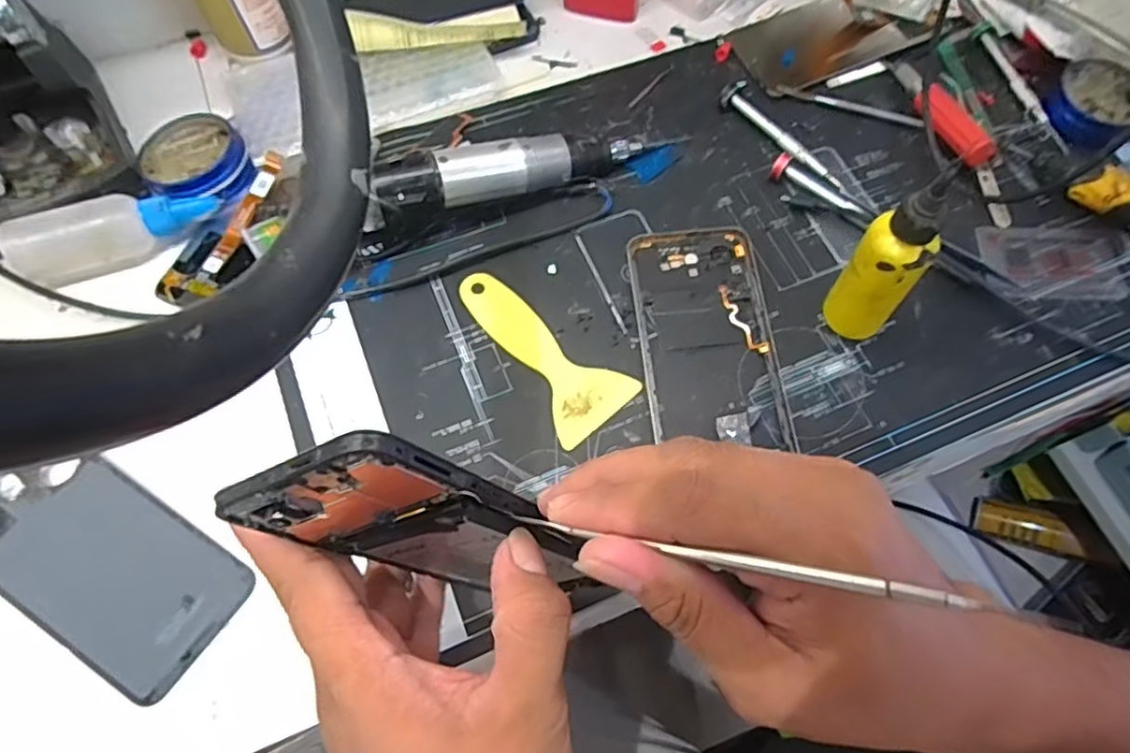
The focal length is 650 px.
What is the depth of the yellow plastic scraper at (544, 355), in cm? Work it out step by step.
Edges: (474, 272), (602, 427)
Physical size across the line of sight ≈ 11.7 cm
Apparent size = √((602 - 474)² + (427 - 272)²) = 201 px
Distance = focal length · physical size / apparent size = 650 · 11.7 / 201 = 37.8 cm
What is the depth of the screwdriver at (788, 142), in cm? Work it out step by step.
Edges: (734, 82), (840, 191)
Physical size across the line of sight ≈ 10.2 cm
Apparent size = √((840 - 734)² + (191 - 82)²) = 152 px
Distance = focal length · physical size / apparent size = 650 · 10.2 / 152 = 43.6 cm
